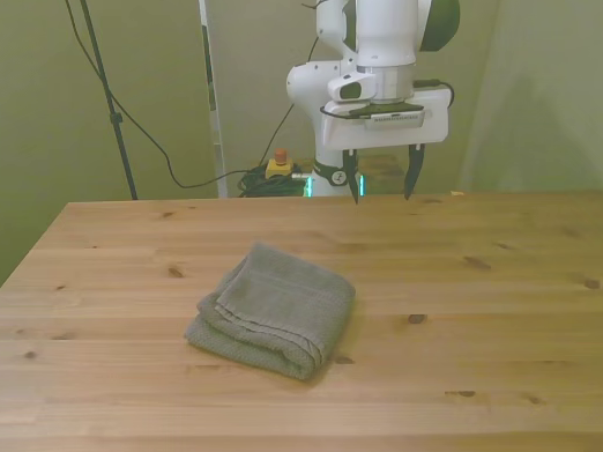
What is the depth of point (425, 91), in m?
0.696
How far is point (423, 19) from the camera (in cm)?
68.8
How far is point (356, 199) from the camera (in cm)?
76.9
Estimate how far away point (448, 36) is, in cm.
70.8
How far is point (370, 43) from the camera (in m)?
0.639
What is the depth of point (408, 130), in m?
0.708
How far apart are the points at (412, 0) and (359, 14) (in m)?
0.072
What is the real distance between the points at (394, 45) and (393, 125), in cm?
12.1
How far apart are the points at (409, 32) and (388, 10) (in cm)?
4.3
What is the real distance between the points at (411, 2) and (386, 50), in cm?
6.5
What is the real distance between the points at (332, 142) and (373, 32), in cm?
16.7
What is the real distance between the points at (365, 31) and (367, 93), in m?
0.083
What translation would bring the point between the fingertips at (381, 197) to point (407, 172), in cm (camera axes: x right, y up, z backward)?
3.6, 3.9, 2.4
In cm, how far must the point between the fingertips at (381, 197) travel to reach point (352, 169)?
7.9
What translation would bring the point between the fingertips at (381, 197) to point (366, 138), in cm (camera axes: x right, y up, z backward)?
-4.0, 8.7, 6.7
